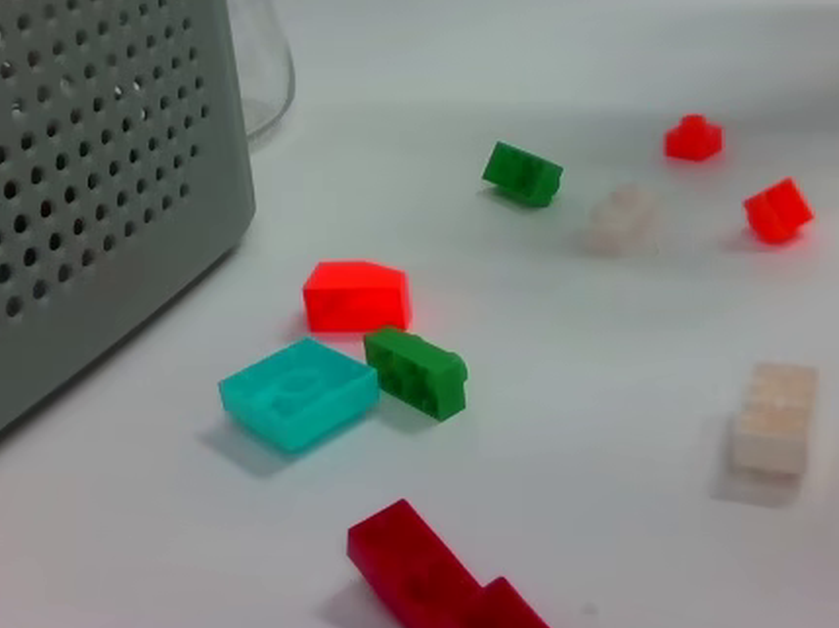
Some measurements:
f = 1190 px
the red block @ 351,294 end-to-end length (inches):
1.3
object width the red block @ 351,294 (inches):
0.9
depth to the red block @ 351,294 (inches):
14.5
